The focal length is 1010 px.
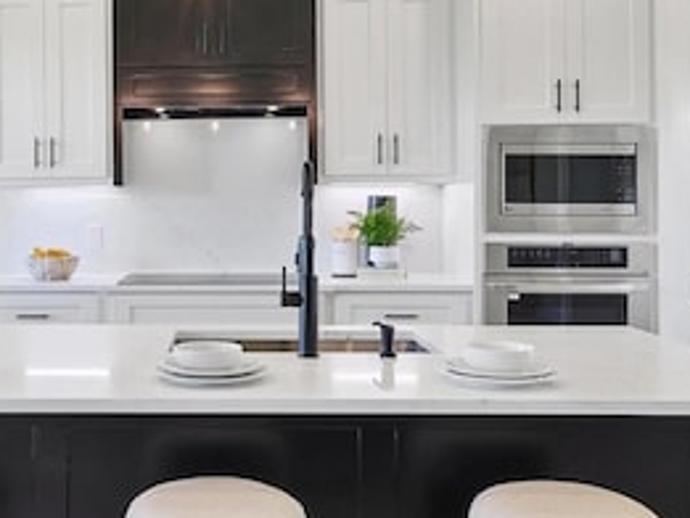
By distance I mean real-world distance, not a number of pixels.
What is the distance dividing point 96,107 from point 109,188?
51cm

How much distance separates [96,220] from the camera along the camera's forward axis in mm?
4871

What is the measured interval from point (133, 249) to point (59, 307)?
675 mm

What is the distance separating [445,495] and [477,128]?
237cm

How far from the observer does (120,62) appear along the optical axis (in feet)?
14.5

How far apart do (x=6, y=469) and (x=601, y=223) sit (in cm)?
300

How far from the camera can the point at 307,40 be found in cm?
450

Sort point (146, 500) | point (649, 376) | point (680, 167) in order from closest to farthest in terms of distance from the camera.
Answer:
1. point (146, 500)
2. point (649, 376)
3. point (680, 167)

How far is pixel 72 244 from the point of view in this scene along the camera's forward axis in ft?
15.9

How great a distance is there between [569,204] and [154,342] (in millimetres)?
2411

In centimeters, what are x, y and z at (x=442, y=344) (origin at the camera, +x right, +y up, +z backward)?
(25, -23, -278)

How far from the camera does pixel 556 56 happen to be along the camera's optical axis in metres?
4.37

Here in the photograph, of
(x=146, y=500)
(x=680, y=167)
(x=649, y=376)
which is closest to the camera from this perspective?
(x=146, y=500)

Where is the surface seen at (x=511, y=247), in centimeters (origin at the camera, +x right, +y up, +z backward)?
(69, 6, -443)

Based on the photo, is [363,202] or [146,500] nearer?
[146,500]

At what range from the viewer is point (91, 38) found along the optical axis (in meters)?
4.46

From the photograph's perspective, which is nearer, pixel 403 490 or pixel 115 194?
pixel 403 490

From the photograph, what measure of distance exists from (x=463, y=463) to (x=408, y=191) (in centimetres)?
278

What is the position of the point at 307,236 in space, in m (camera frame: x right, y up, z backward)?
(-0.09, 0.05, -2.36)

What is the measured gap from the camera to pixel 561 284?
4444 millimetres

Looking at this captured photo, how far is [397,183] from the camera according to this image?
4.76m

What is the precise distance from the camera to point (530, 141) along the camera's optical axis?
14.8ft

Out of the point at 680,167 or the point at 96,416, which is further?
the point at 680,167
